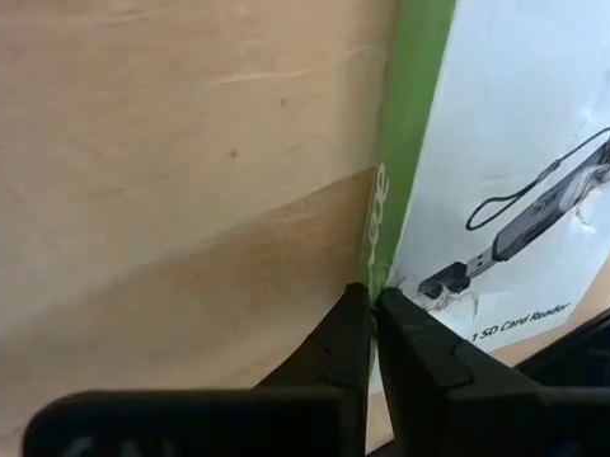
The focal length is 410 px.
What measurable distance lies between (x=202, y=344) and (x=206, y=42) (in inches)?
2.56

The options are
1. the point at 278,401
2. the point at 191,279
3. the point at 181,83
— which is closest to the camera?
the point at 278,401

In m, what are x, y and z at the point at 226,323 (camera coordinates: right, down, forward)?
(-0.018, 0.022, 0.095)

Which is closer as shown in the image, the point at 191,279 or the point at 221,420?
the point at 221,420

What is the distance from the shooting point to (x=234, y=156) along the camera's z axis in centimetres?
7.2

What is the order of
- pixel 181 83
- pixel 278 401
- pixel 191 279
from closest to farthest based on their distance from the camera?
1. pixel 278 401
2. pixel 181 83
3. pixel 191 279

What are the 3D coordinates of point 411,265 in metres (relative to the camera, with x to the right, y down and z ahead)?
(0.029, 0.010, 0.112)

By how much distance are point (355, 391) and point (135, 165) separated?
0.157 ft

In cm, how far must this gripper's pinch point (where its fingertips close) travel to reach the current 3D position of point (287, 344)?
2.5

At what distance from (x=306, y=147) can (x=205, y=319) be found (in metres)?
0.04

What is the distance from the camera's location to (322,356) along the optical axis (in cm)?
6.7

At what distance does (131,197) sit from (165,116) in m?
0.01

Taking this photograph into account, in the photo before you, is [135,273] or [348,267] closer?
[135,273]

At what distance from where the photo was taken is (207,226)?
7.8cm

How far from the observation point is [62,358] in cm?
8.3

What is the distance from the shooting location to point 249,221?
0.08 metres

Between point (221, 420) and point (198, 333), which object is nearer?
point (221, 420)

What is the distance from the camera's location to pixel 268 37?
0.206 ft

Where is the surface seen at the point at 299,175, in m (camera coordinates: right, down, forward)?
(-0.001, -0.010, 0.080)

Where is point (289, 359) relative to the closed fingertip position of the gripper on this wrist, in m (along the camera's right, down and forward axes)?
(-0.021, 0.001, -0.042)

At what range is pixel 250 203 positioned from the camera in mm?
79

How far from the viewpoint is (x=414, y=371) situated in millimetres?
67

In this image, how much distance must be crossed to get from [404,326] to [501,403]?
3.8 cm

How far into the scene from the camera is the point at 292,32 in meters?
0.06

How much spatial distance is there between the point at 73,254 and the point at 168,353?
0.03m
